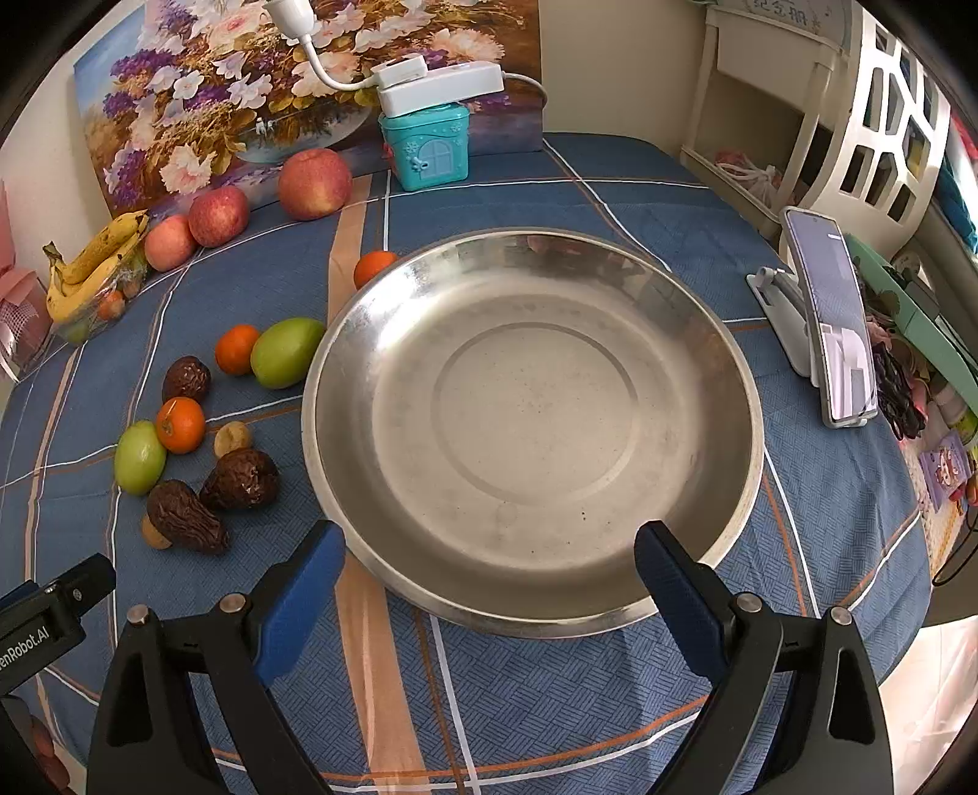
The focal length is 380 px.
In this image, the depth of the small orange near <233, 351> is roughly 0.197 m.
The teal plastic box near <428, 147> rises 0.077 m from the work surface.
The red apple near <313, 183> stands 0.064 m high.
